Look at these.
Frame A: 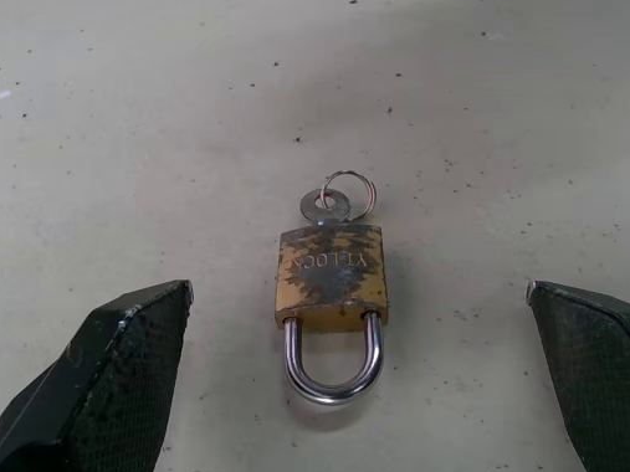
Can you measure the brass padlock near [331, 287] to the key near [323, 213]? About 2.8 centimeters.
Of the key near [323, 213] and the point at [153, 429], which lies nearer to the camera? The point at [153, 429].
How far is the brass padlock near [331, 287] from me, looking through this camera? About 9.7 centimeters.
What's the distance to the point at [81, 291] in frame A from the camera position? About 11.4 centimeters.
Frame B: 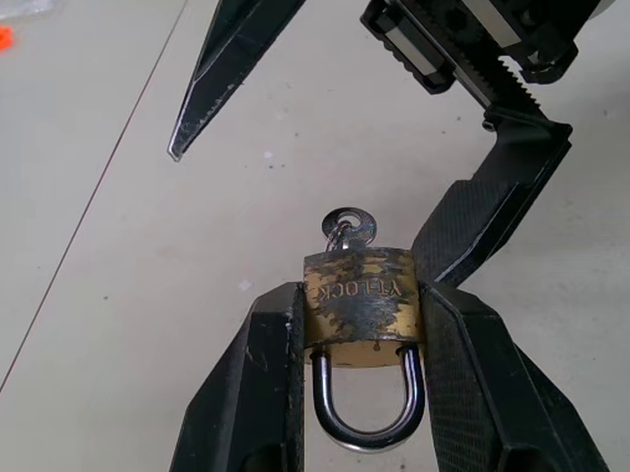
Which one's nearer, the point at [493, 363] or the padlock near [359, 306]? The point at [493, 363].
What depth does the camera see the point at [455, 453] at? About 7.3 centimeters.
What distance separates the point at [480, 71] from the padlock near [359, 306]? About 7.9 centimeters.
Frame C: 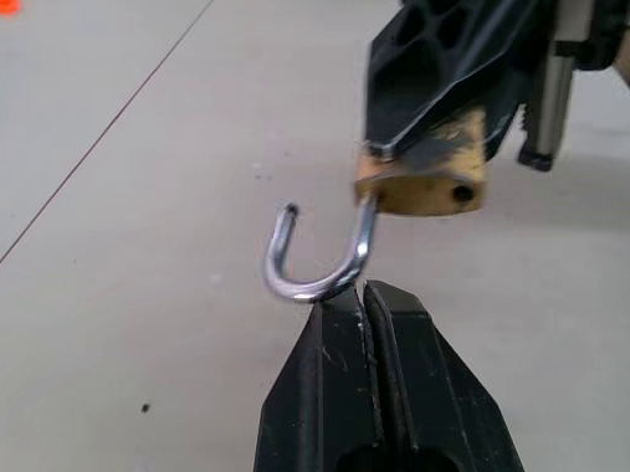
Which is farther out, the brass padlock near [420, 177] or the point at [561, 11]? The point at [561, 11].
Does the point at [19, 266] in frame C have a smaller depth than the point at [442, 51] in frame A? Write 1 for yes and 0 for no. 0
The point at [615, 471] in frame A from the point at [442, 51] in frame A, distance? About 13.1 centimeters.
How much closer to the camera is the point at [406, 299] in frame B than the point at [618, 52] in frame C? 3.0 centimeters.
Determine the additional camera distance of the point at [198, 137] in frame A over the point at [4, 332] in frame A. About 3.9 centimeters.
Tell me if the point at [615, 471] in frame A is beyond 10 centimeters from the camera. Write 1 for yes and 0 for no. 0
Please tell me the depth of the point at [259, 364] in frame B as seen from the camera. About 6.8 centimeters.
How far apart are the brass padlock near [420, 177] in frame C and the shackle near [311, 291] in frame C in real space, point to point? About 2.8 centimeters.
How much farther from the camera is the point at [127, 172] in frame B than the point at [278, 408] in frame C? 22.1 centimeters.
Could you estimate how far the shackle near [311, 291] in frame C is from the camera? About 8.9 centimeters.
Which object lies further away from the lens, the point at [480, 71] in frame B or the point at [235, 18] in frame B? The point at [480, 71] in frame B.
